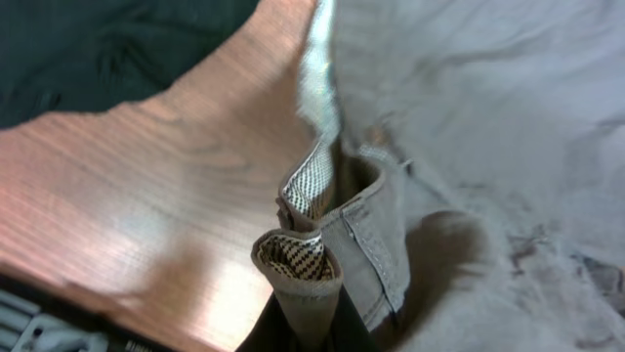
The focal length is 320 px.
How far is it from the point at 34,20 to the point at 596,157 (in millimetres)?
492

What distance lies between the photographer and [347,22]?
0.884 feet

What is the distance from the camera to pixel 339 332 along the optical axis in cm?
6.0

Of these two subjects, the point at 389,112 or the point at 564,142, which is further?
the point at 564,142

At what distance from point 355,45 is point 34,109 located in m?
0.255

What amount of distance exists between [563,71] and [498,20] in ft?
0.280

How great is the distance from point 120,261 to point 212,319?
10.4 cm

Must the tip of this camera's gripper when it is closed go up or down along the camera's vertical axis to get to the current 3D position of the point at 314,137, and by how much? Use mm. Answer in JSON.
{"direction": "up", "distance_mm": 70}

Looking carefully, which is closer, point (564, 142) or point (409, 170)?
point (409, 170)

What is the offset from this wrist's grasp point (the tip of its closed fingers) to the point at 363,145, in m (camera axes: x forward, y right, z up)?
(0.181, 0.044, 0.061)

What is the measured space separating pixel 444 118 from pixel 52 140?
339mm

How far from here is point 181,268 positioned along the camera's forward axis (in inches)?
11.84

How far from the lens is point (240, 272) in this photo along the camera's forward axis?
31.0 centimetres

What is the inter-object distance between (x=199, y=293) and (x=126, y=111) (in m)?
0.180

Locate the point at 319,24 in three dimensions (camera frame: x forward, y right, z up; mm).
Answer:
(266, 5, 128)

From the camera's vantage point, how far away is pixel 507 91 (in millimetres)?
296

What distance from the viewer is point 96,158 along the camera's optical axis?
0.267 meters

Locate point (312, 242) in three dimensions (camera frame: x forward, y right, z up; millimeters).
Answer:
(85, -1, -18)

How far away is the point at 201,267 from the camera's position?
0.303 metres

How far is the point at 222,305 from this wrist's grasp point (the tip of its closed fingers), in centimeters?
25.7

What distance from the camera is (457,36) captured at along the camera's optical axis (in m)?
0.282

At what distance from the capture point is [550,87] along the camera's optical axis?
0.301 m

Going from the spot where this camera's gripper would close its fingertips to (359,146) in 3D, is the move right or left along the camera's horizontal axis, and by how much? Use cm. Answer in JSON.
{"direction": "right", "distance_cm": 4.1}

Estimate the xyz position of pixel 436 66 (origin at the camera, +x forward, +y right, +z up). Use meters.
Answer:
(0.285, 0.110, 0.100)

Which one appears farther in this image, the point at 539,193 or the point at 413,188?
the point at 539,193
